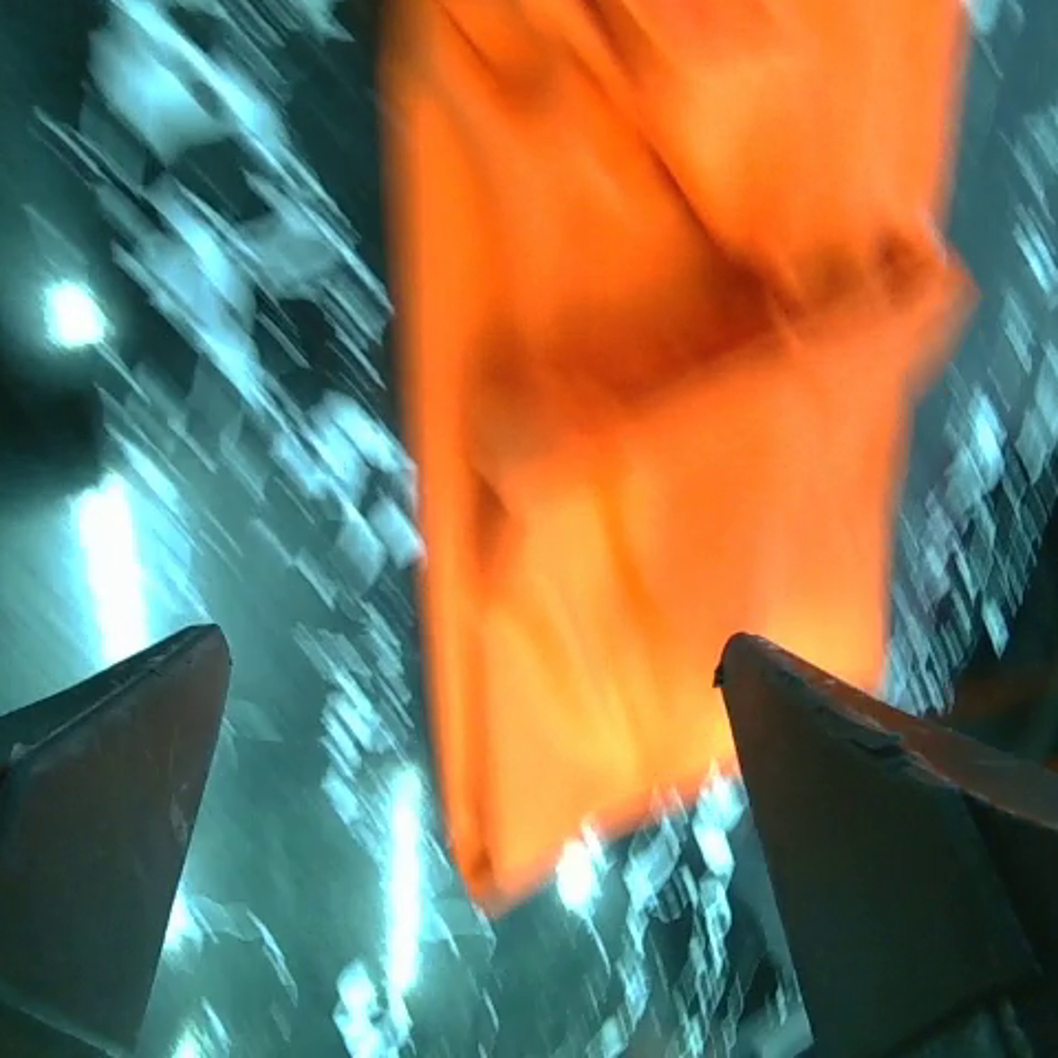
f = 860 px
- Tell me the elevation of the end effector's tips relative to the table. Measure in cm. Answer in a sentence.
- I'd estimate 7.3 cm.
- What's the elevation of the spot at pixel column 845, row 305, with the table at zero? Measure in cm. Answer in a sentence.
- Its height is 2.2 cm.
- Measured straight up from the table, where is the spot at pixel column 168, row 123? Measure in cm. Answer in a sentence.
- It's 0.0 cm up.
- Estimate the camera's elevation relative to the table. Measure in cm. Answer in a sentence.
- It's 18.0 cm up.
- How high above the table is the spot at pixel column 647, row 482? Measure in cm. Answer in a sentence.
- Its height is 1.6 cm.
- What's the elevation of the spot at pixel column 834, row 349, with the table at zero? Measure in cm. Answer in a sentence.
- Its height is 2.6 cm.
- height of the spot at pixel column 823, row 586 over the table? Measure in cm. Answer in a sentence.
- Its height is 1.9 cm.
